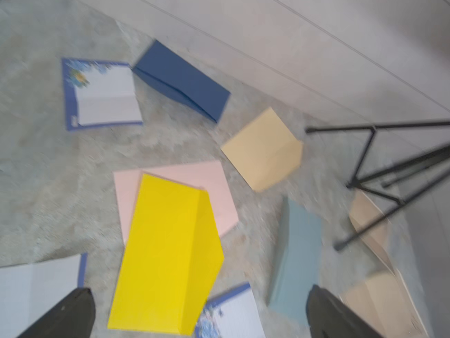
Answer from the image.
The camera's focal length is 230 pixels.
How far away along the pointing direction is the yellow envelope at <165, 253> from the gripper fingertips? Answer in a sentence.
The forward distance from the fingertips along the approach axis to the yellow envelope at <165, 253> is 21.7 cm.
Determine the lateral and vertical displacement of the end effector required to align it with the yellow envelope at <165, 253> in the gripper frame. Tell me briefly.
Shift 5.7 cm left and 20.3 cm down.
